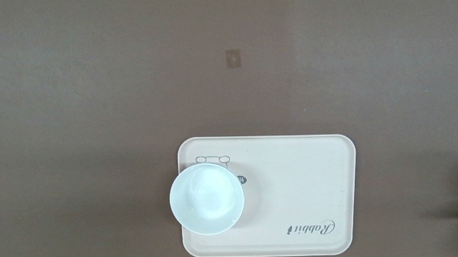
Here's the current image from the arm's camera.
**How should the cup at pixel (207,199) be displaced, using the camera's left/right, up/down and forward/back directions, so that it sits where the tray at pixel (304,198) is?**
right: 17.0 centimetres, up: 0.1 centimetres, forward: 1.4 centimetres

**Does the cup at pixel (207,199) come in narrower than 20 centimetres? Reply YES or NO.**
YES

